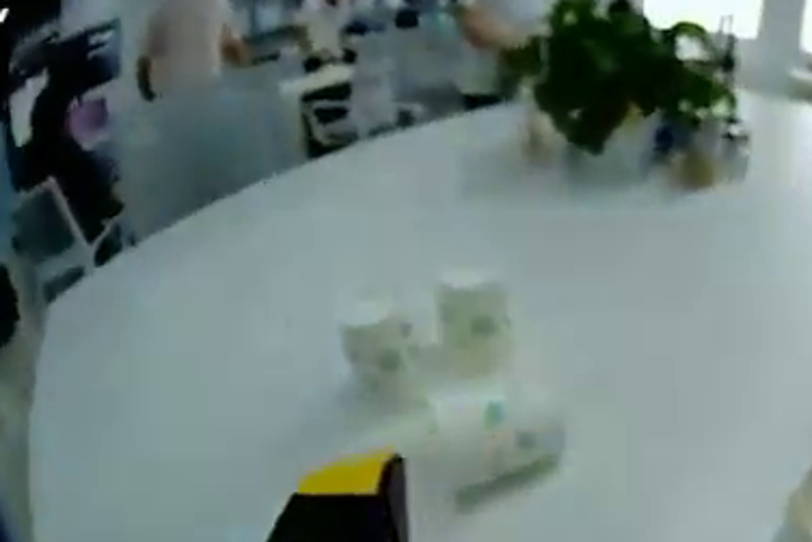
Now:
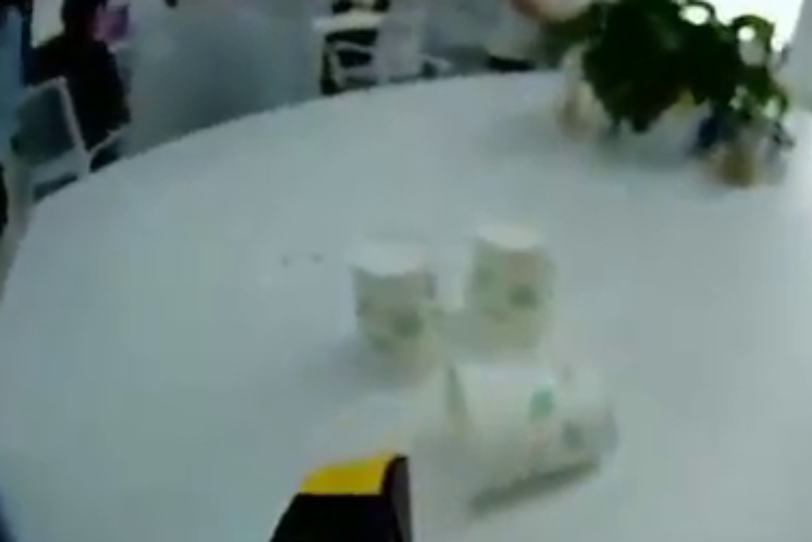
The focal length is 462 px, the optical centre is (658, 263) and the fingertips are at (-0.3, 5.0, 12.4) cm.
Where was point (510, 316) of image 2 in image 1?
[473, 344]
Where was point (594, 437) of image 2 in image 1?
[546, 442]
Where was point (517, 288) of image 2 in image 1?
[476, 319]
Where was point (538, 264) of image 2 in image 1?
[491, 297]
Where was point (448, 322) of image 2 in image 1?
[422, 356]
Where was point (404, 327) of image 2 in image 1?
[387, 365]
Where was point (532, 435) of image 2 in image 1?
[489, 442]
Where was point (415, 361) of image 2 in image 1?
[398, 393]
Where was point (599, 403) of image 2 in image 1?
[547, 412]
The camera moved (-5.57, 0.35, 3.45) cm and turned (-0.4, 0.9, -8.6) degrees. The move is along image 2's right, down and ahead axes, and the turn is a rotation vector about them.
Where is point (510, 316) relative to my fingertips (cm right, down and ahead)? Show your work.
In image 1: (473, 344)
Lens distortion: too large to triangulate
Estimated depth ≈ 30.1 cm
Right of the camera ≈ -10.0 cm
Down from the camera ≈ 3.6 cm
Offset = (right, down, depth) − fingertips = (-10.0, 3.6, 30.1) − (-0.3, 5.0, 12.4) = (-9.7, -1.4, 17.7) cm
Between the fingers? no
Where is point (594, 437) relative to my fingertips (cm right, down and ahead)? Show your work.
In image 1: (546, 442)
Lens distortion: too large to triangulate
Estimated depth ≈ 23.0 cm
Right of the camera ≈ -3.3 cm
Down from the camera ≈ 9.2 cm
Offset = (right, down, depth) − fingertips = (-3.3, 9.2, 23.0) − (-0.3, 5.0, 12.4) = (-3.0, 4.2, 10.6) cm
Between the fingers? no
